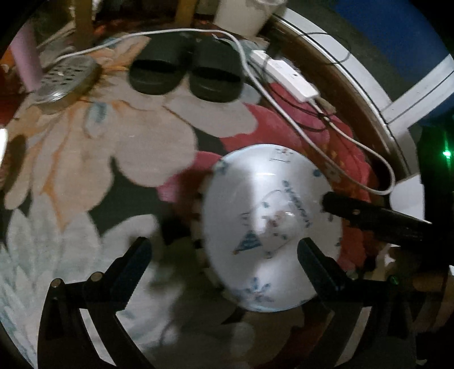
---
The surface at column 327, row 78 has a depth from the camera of 39.0 cm.
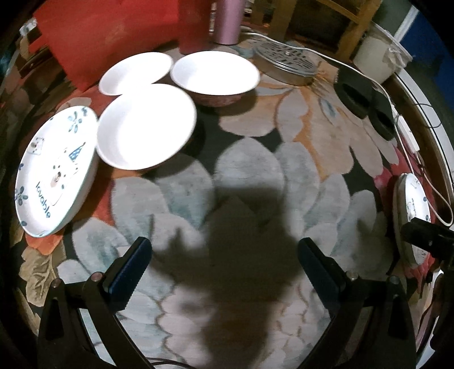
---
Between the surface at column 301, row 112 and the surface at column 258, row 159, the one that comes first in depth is the surface at column 258, row 159.
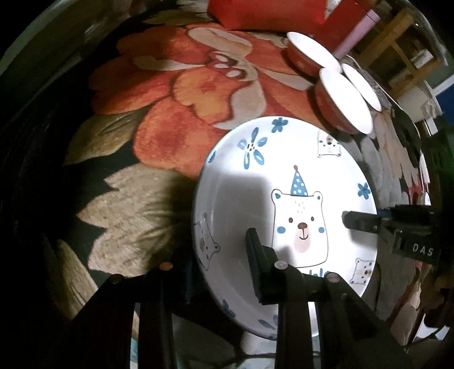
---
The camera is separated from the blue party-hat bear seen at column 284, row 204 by 14.7 cm.
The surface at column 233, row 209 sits 13.0 cm from the camera.
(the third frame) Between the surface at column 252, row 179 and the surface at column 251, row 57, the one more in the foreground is the surface at column 252, row 179.
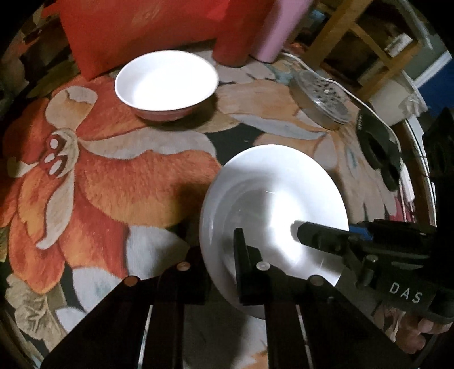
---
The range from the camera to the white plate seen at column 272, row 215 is 14.0 cm.
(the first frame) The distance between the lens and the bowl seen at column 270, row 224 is 19.5 cm.
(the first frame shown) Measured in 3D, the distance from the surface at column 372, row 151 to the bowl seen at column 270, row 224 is 30.6 cm.
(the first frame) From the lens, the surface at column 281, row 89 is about 33.4 cm away.
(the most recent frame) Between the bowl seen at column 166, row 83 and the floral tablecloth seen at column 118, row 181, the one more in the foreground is the floral tablecloth.
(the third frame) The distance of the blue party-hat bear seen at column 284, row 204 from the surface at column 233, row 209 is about 4.8 cm.
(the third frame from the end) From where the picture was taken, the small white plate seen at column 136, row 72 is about 20.4 cm away.
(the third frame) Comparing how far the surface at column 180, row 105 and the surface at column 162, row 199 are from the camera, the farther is the surface at column 180, row 105.
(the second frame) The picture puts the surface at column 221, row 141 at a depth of 20.8 cm.
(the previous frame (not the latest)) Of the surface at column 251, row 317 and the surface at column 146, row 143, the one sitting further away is the surface at column 146, row 143.
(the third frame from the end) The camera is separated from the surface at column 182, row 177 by 18.7 cm.
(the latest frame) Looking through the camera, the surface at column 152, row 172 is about 16.1 cm away.
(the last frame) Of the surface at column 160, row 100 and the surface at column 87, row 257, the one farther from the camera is the surface at column 160, row 100.
